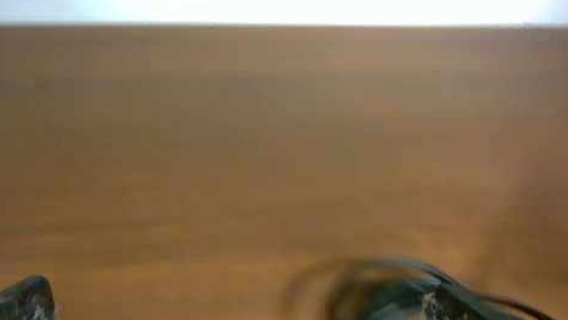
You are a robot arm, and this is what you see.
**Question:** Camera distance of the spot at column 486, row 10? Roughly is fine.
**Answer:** approx. 70cm

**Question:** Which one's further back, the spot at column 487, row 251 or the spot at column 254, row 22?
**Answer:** the spot at column 254, row 22

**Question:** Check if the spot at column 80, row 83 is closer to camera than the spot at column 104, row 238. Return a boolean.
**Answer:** false

